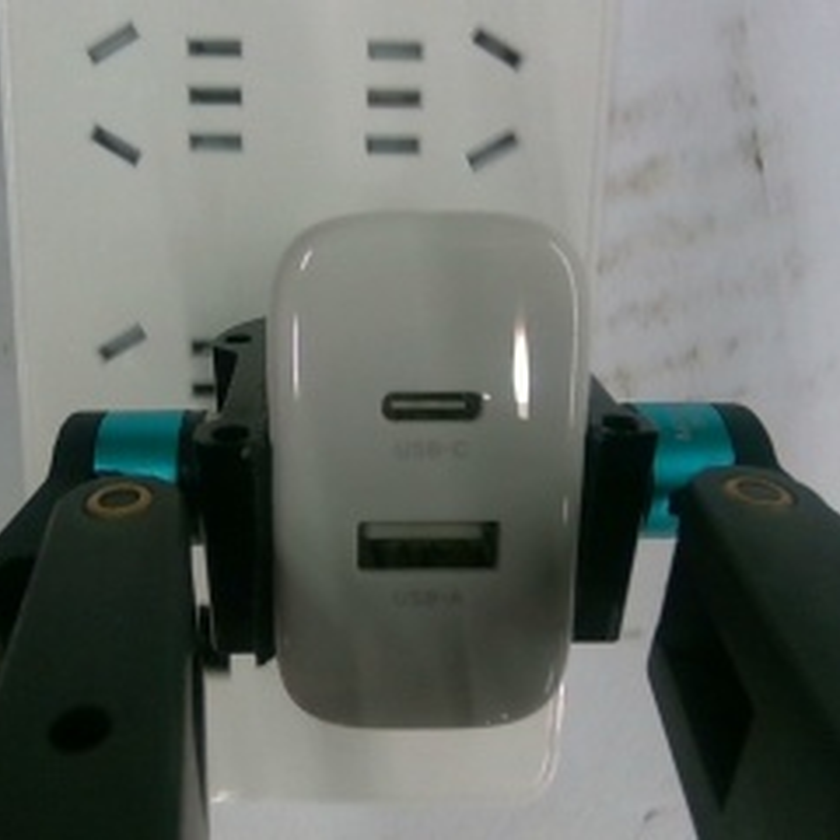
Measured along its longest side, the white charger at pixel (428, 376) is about 0.059 metres.
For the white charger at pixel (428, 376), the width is 0.035 metres.
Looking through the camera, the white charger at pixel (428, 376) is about 0.083 metres away.
